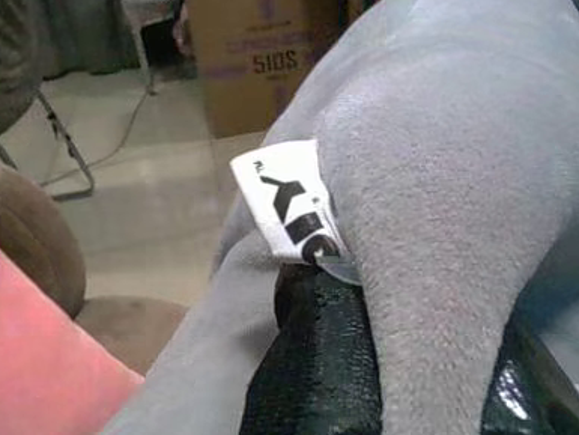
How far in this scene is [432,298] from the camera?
62mm

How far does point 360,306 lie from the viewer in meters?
0.066

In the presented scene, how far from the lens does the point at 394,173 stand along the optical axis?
0.072 m

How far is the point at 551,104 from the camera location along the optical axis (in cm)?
8.6

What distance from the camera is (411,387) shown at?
59 millimetres

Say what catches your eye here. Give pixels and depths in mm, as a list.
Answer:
- grey pillow [489, 199]: 68 mm

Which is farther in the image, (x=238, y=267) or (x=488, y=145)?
(x=238, y=267)

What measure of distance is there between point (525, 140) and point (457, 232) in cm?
1.9

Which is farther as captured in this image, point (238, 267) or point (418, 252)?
point (238, 267)

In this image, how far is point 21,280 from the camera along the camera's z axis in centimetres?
54.3

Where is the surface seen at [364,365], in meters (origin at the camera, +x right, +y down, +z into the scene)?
(0.008, 0.015, 0.062)

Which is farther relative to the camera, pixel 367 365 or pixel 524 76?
pixel 524 76

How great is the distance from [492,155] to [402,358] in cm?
2.7

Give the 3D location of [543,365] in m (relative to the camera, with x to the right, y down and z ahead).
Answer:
(0.027, 0.016, 0.063)

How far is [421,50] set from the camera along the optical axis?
9.4 centimetres

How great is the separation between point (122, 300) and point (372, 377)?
0.835 meters

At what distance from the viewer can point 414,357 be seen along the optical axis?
6.0cm

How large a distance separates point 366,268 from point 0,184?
78.7cm
